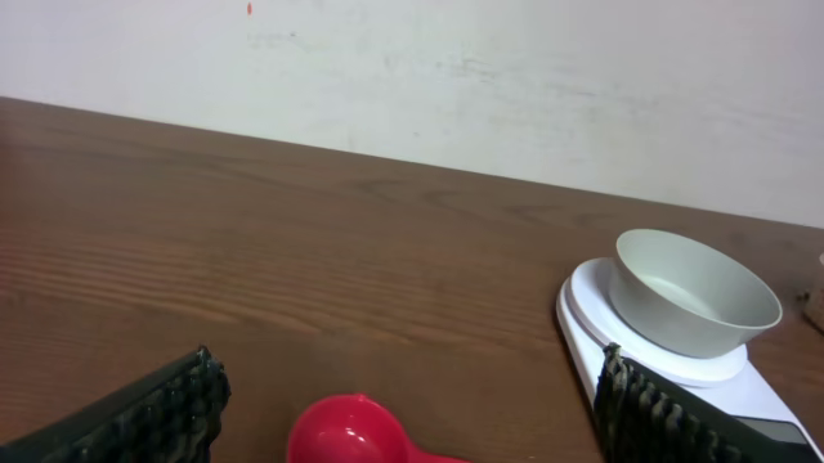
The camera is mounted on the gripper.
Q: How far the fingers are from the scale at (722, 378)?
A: About 323 millimetres
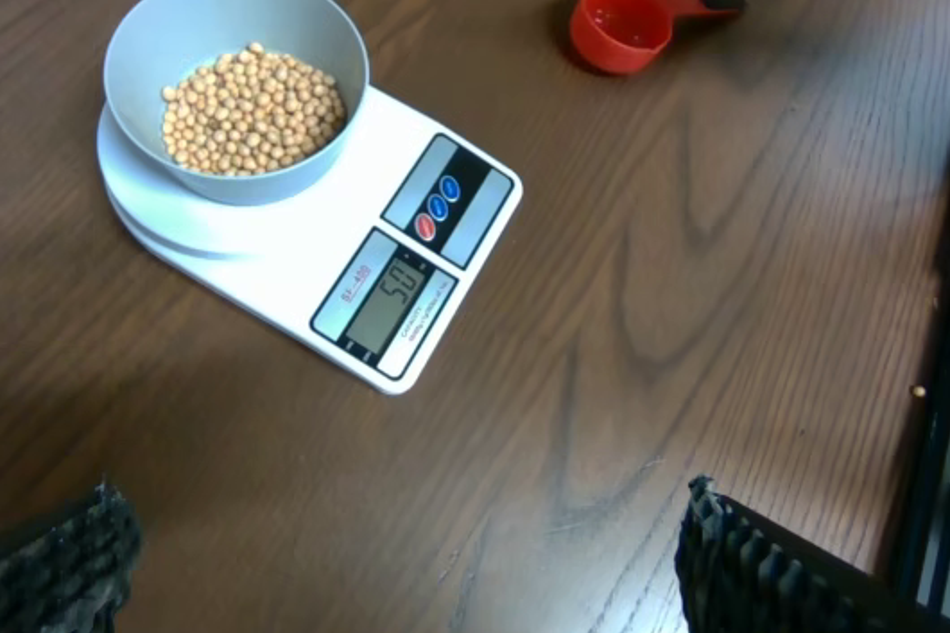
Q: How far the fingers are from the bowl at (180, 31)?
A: About 294 millimetres
